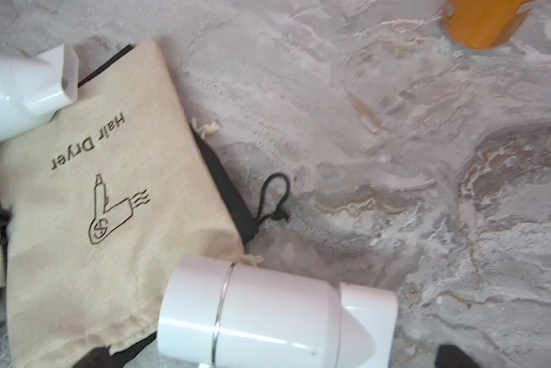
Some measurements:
Query: If the beige pouch must end up exactly halfway across the photo, which way does it travel, left or right?
Result: right
Query: For a person standing where the camera is and facing the same way, which hand, right or left, is farther from the beige pouch?
Result: right
